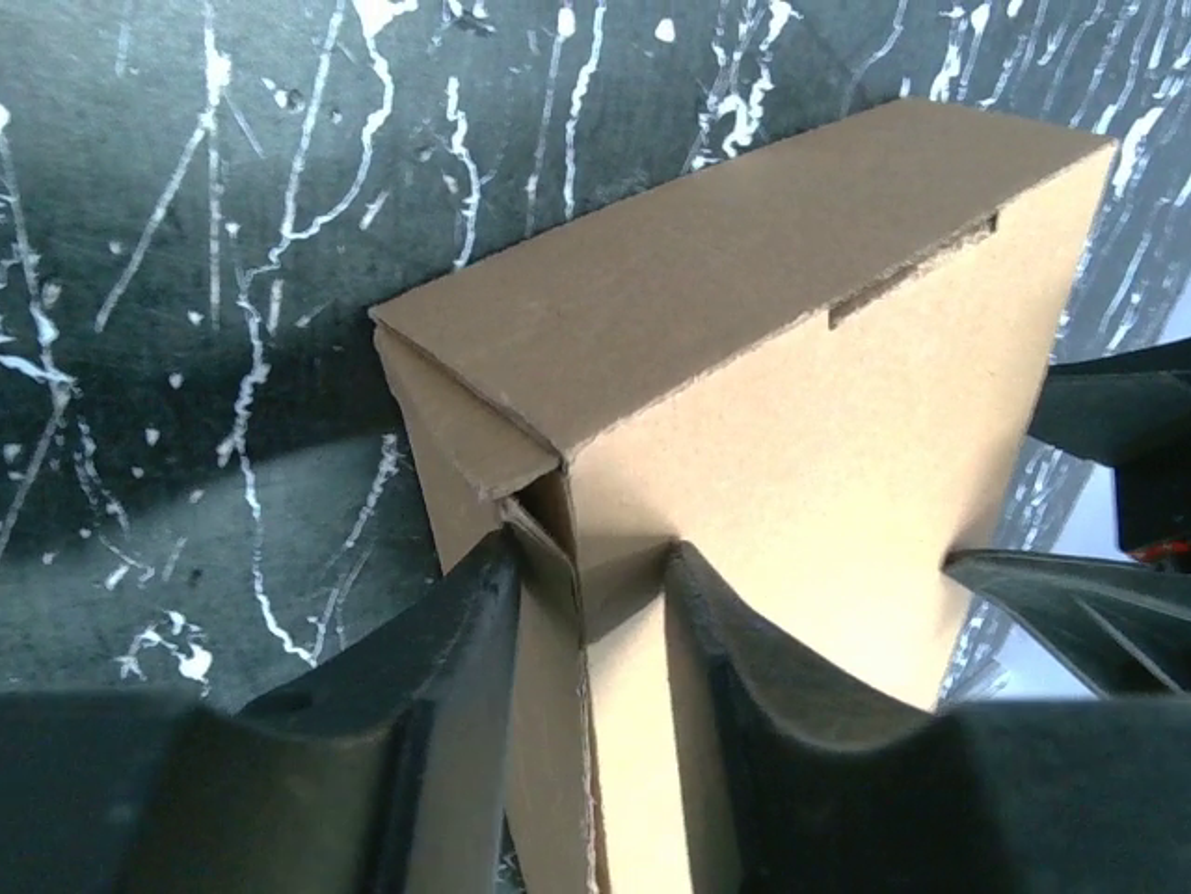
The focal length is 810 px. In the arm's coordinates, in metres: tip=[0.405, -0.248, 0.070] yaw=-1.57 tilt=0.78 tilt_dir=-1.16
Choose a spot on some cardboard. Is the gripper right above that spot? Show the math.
Cardboard: at (730, 371)
Spot straight below the gripper: (590, 550)
Offset right in the picture ≈ 0.019 m
Offset up in the picture ≈ 0.036 m
Picture right, in the arm's axes = (cos(yaw), sin(yaw)) = (cos(-1.57), sin(-1.57)) = (0.001, -1.000)
Picture up, in the arm's axes = (-sin(yaw), cos(yaw)) = (1.000, 0.001)
Move = offset right × picture right + offset up × picture up = 0.019 × (0.001, -1.000) + 0.036 × (1.000, 0.001) = (0.036, -0.019) m
Goal = tip + move = (0.405, -0.248) + (0.036, -0.019) = (0.441, -0.267) m
Length of the move = √(0.036² + (-0.019)²) = 0.041 m
Lined up (within 0.02 m)? 0.041 ≥ 0.02, so no
